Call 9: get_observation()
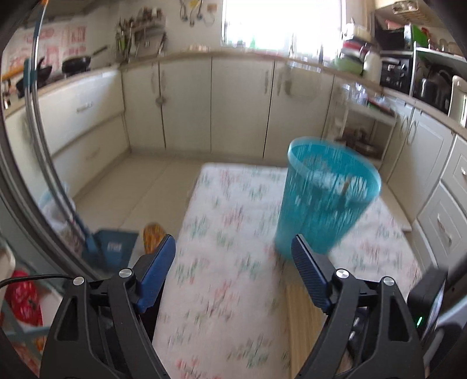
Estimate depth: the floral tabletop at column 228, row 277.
approx. 23.2 cm
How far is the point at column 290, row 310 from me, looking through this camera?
approx. 19.1 cm
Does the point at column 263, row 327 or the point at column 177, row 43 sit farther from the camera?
the point at column 177, row 43
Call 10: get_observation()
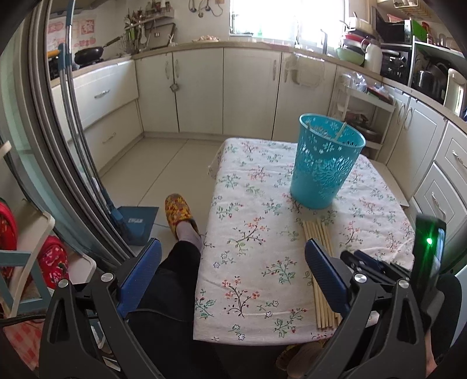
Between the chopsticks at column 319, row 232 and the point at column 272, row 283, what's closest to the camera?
the point at column 272, row 283
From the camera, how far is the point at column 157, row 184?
approx. 101.8 cm
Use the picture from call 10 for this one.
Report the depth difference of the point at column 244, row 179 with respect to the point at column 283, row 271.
approx. 15.4 cm
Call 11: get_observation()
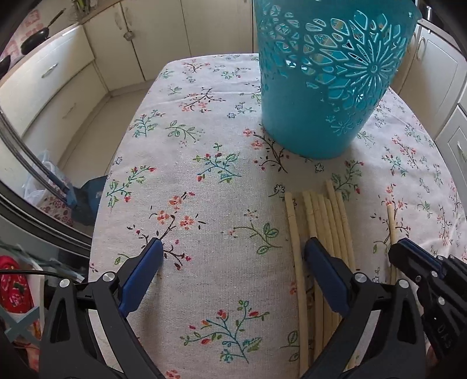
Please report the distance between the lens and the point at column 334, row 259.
approx. 8.2 cm
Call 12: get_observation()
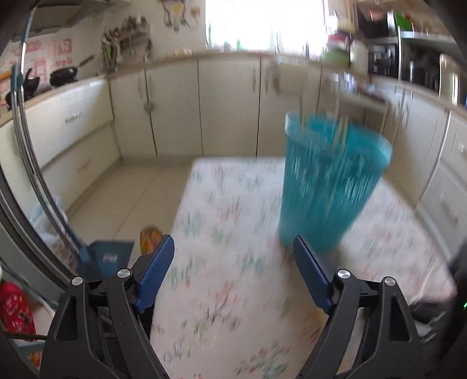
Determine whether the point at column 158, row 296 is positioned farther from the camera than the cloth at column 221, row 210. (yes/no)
no
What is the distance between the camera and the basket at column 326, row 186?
approx. 14.8 cm
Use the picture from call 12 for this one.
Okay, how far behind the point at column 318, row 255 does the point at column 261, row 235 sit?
approx. 16.2 cm
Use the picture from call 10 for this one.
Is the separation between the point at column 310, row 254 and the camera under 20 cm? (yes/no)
yes
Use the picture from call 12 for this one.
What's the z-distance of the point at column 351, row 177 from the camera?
approx. 13.0 cm
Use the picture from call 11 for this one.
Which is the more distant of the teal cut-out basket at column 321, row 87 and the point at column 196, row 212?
the point at column 196, row 212
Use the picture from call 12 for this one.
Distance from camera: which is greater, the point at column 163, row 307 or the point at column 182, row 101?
the point at column 182, row 101
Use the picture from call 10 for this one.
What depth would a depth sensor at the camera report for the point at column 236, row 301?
approx. 20.3 cm
